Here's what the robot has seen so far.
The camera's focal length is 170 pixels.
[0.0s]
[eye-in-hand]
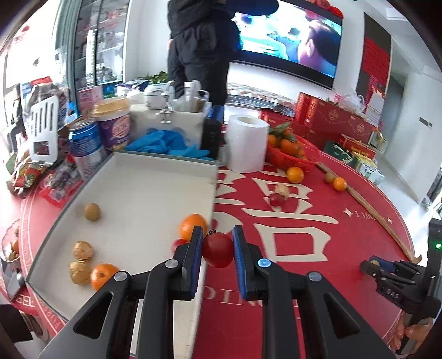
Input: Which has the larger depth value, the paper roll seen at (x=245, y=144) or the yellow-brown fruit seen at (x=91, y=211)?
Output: The paper roll.
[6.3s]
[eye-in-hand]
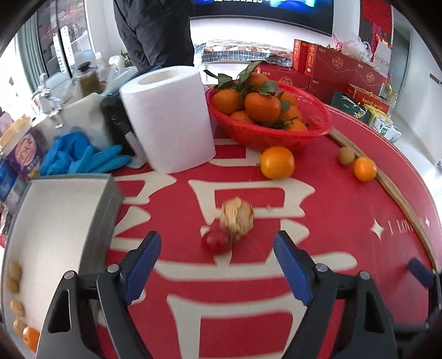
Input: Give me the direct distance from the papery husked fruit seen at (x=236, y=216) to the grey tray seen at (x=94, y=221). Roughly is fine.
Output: 12 centimetres.
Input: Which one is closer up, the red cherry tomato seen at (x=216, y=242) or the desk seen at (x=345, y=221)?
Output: The red cherry tomato.
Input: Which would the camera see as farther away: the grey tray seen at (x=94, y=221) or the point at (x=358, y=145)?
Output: The point at (x=358, y=145).
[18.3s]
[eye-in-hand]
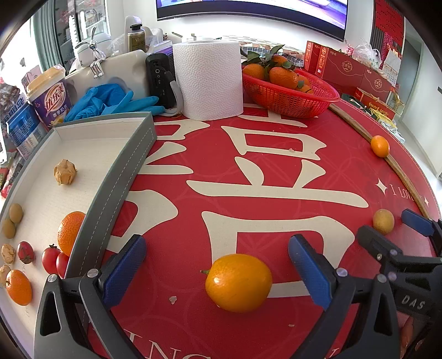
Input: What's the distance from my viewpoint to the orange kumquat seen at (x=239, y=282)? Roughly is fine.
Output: 7 centimetres.
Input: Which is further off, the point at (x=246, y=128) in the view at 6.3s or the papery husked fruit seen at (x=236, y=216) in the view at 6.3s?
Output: The point at (x=246, y=128) in the view at 6.3s.
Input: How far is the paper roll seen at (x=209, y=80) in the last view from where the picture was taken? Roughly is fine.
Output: 16 centimetres.
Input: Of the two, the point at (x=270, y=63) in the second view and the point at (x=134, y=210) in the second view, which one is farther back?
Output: The point at (x=270, y=63) in the second view.
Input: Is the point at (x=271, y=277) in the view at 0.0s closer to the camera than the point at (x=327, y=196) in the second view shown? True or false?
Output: True.
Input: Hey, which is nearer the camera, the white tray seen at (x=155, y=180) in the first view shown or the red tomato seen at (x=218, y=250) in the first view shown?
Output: The red tomato.
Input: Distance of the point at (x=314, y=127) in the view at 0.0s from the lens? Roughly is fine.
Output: 126 centimetres.
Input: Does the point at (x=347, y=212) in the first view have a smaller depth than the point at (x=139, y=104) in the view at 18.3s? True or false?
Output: False.
